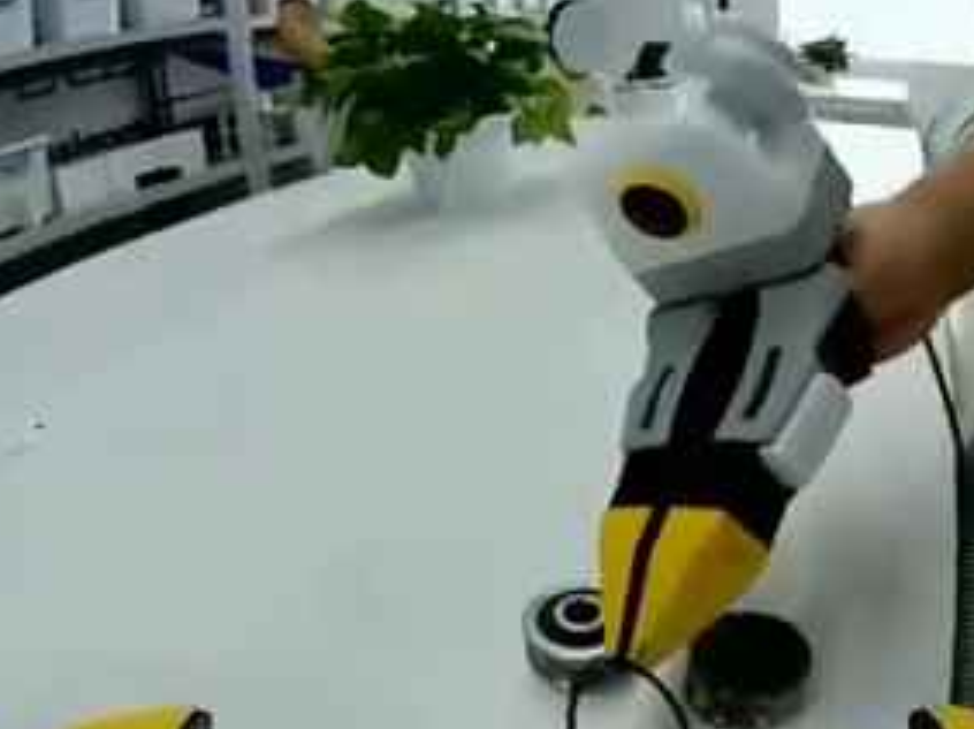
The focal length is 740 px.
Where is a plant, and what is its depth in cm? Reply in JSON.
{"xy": [409, 81], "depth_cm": 81.8}
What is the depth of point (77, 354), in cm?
58.3
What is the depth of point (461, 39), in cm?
82.1
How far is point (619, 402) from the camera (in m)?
0.433
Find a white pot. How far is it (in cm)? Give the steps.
Position in the image: (471, 174)
Edge pixels: (415, 196), (514, 147)
Size in pixels = √((514 − 415)² + (196 − 147)²) = 110 px
Physical size ≈ 14.6 cm
Depth = focal length × physical size ÷ size in pixels = 740 × 14.6 ÷ 110 = 98.2 cm
